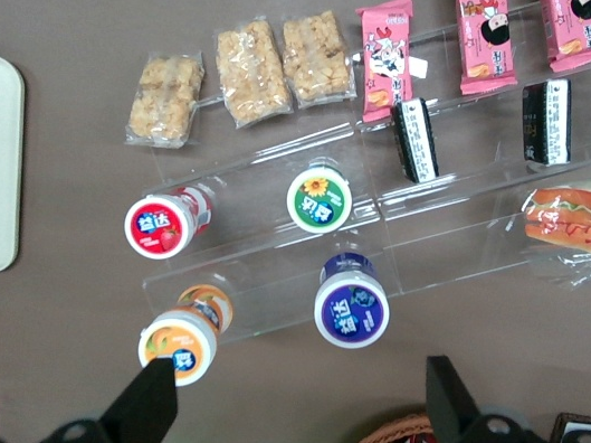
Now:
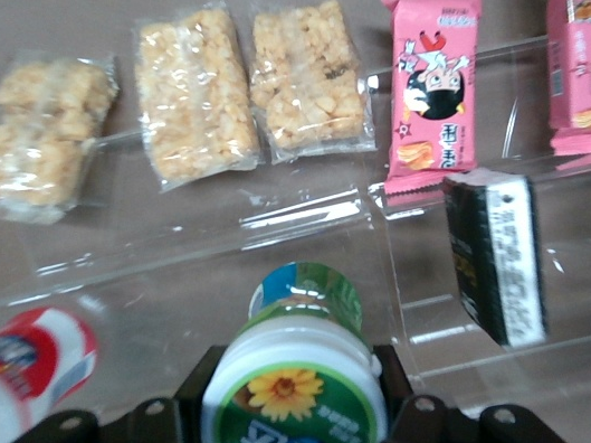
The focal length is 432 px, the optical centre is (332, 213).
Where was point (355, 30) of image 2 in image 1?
[344, 27]
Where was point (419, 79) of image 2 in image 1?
[377, 55]
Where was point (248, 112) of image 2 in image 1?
[283, 80]
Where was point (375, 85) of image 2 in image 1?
[358, 59]
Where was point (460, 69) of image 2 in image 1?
[400, 47]
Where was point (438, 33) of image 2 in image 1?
[387, 27]
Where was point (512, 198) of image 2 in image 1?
[414, 108]
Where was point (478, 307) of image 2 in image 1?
[406, 167]
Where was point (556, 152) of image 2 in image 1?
[463, 92]
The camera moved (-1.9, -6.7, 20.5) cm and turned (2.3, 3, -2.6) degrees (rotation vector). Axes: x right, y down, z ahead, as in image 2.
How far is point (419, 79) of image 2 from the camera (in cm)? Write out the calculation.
In image 1: (377, 55)
Lens distortion: small
Corrected for the turn = (377, 55) rotated by (-2.3, -3, 2.6) degrees = (360, 77)
Shift in x = 360 - 419 = -59 px
Pixels from centre = 360 - 332 = 28 px
Depth = (focal length · move right - pixels from centre · move ahead) / shift = (432 · (-1.9) - 28 · 20.5) / (-59) = (-820.8 - 574) / (-59) = -1394.8 / (-59) = 23.6 cm
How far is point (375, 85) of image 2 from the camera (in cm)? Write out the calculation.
In image 1: (358, 59)
Lens distortion: small
Corrected for the turn = (358, 59) rotated by (-2.3, -3, 2.6) degrees = (342, 79)
Shift in x = 342 - 375 = -33 px
Pixels from centre = 342 - 332 = 10 px
Depth = (focal length · move right - pixels from centre · move ahead) / shift = (432 · (-1.9) - 10 · 20.5) / (-33) = (-820.8 - 205) / (-33) = -1025.8 / (-33) = 31.1 cm
